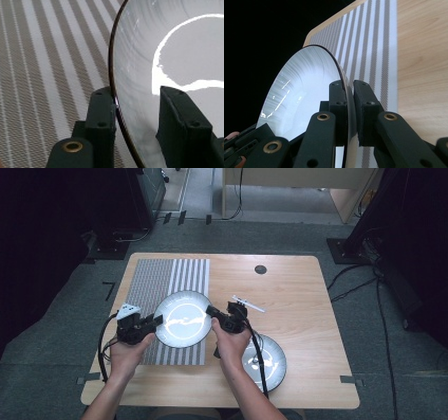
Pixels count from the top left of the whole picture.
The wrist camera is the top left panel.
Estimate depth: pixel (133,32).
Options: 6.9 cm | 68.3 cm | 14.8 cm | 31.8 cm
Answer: 14.8 cm
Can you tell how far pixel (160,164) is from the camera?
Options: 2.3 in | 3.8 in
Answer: 3.8 in
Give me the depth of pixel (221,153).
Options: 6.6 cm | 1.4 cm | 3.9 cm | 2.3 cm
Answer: 6.6 cm
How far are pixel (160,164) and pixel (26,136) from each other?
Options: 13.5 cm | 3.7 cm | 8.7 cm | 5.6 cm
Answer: 13.5 cm
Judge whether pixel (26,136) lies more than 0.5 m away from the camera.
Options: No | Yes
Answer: No
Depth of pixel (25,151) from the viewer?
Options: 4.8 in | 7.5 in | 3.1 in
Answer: 7.5 in
